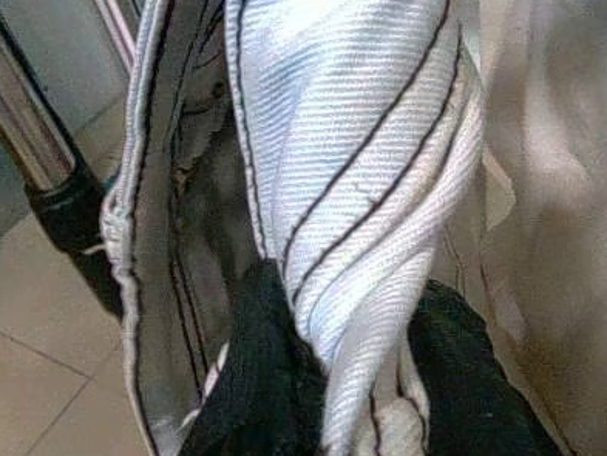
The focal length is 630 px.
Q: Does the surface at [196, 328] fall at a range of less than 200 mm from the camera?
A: yes
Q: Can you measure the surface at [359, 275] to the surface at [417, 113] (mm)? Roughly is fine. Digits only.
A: 19
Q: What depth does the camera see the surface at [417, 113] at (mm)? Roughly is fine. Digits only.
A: 68
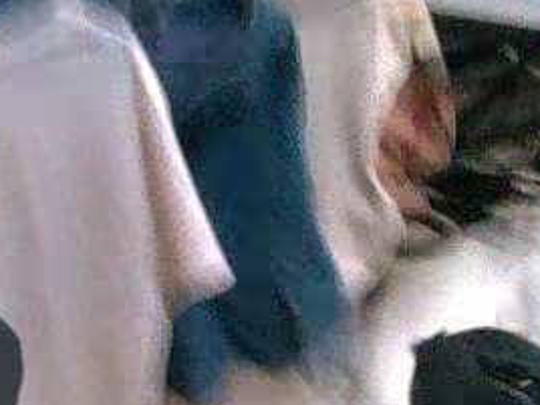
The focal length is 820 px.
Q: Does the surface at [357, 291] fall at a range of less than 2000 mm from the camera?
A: yes
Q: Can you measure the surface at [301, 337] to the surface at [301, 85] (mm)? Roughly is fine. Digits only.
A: 229
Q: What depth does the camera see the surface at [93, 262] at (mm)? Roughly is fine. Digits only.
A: 625
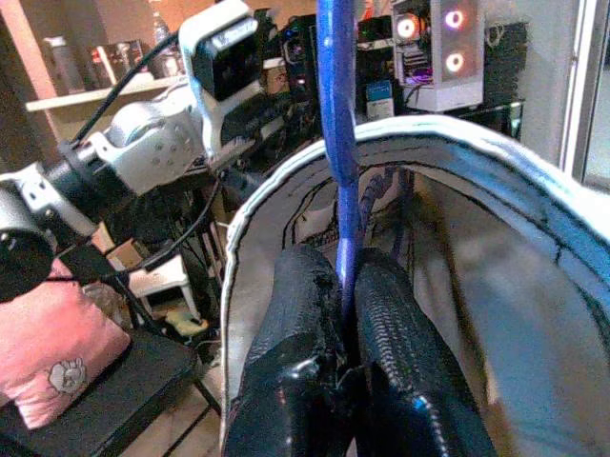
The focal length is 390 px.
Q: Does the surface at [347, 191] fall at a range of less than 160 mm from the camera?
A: yes
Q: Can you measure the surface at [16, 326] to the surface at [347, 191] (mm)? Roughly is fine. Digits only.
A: 1016
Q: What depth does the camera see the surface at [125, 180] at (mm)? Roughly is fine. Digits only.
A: 295
